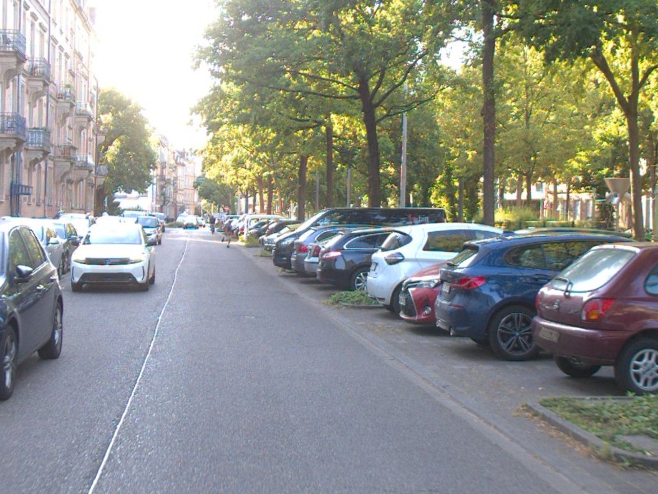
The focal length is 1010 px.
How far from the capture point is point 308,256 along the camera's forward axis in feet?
87.8

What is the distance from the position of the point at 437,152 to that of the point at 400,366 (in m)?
52.5

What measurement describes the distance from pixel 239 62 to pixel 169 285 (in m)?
11.5

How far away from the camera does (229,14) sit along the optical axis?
3055 cm

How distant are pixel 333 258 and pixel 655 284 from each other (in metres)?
11.5

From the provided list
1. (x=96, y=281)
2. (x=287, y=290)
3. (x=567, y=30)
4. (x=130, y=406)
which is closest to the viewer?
(x=130, y=406)

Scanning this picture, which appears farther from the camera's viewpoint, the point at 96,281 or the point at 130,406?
the point at 96,281

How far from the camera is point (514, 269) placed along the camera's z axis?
12097 mm

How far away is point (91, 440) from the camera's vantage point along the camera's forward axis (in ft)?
22.9

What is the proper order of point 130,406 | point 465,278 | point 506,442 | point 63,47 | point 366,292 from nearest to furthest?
1. point 506,442
2. point 130,406
3. point 465,278
4. point 366,292
5. point 63,47

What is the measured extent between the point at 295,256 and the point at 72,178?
48384 millimetres

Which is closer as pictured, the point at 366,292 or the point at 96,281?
the point at 366,292

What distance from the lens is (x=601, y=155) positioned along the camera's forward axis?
164 ft

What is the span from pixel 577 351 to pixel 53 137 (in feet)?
188

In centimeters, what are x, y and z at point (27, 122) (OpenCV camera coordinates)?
(-1619, -639, 5320)

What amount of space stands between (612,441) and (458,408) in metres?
2.24

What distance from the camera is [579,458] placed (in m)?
7.02

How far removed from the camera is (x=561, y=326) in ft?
32.8

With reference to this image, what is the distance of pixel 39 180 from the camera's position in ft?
192

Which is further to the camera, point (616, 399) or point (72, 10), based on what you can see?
point (72, 10)

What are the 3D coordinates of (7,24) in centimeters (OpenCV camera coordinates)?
(-1535, -1013, 4716)

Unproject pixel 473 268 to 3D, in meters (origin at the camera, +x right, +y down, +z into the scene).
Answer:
(1.73, 0.24, 12.19)

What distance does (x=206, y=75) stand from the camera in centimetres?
3373
